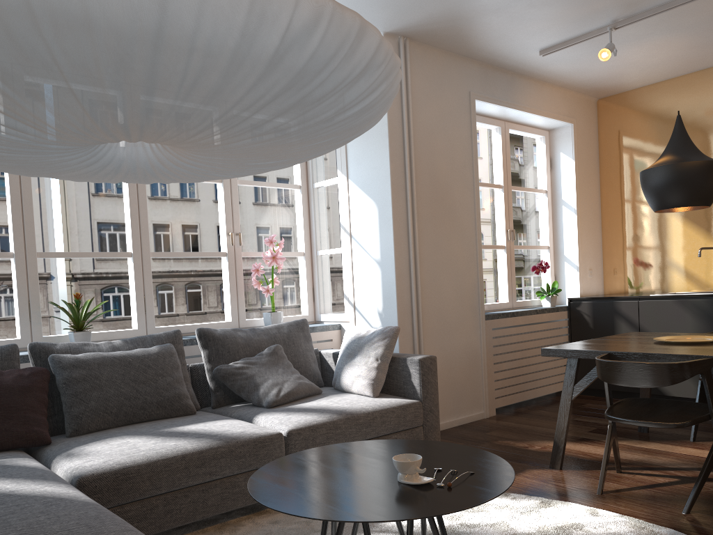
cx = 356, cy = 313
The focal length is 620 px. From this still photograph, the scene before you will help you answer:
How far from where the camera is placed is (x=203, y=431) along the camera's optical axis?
2908 mm

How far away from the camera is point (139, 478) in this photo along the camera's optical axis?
2491 mm

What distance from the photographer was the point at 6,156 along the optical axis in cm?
155

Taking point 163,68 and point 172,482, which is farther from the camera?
point 172,482

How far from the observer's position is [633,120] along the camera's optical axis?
226 inches

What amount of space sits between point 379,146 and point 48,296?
53861 mm

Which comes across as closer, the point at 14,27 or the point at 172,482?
the point at 14,27

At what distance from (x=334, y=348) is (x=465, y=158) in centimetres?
177

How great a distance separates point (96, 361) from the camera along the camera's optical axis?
10.3 feet

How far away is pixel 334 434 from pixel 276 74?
7.13 feet

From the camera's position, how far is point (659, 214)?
18.5 feet

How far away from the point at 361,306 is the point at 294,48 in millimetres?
3345

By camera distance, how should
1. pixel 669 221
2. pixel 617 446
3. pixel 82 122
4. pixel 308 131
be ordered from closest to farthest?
pixel 82 122
pixel 308 131
pixel 617 446
pixel 669 221

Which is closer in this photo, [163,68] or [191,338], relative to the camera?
[163,68]

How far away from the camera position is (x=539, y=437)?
416 cm

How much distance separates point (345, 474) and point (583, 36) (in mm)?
3825

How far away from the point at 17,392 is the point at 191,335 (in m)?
1.49

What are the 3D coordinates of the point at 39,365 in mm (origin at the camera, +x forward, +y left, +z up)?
(3103, 1598, -260)

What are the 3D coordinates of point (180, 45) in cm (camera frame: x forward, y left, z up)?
(112, 32, 49)

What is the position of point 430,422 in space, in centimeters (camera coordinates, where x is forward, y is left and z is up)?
(362, -44, -64)

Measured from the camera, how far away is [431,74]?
4476 millimetres

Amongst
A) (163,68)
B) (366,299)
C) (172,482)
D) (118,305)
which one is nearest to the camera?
(163,68)

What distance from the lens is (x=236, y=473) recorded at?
2.79 meters
